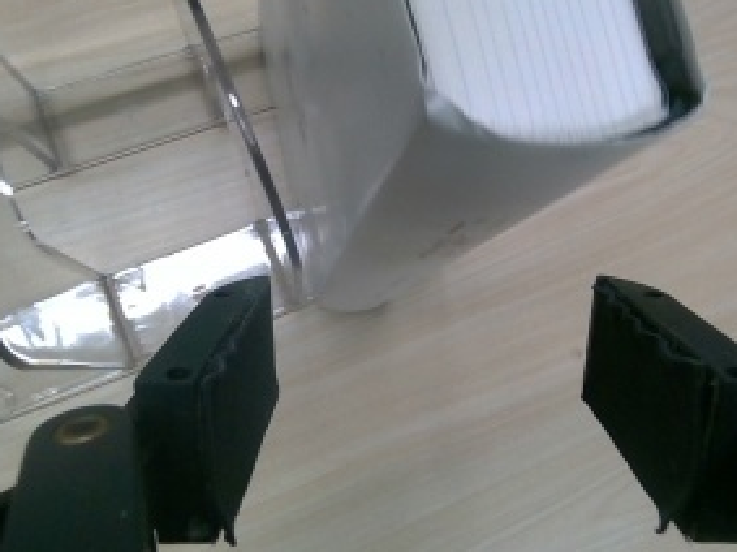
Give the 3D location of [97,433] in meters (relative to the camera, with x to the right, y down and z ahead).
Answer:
(-0.031, 0.018, 0.066)

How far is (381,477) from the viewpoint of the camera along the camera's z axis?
27.2 cm

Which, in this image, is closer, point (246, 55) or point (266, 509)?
point (266, 509)

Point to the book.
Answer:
[438,152]

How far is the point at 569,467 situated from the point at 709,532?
0.750 ft

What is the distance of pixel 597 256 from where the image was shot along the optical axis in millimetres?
302

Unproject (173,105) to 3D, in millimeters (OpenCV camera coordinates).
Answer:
(-97, -84, 282)

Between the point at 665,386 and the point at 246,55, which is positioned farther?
the point at 246,55

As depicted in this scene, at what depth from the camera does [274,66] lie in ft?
0.846

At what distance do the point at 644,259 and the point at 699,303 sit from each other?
0.040 meters

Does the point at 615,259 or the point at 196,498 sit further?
the point at 615,259

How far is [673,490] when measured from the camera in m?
0.076

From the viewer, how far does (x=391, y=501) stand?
0.889 feet

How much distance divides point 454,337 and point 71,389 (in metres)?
0.182

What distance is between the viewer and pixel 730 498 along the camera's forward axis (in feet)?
0.234

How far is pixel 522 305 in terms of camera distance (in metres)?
0.292

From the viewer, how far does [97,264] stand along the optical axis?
26.7 centimetres

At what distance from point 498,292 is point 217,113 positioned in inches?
6.65
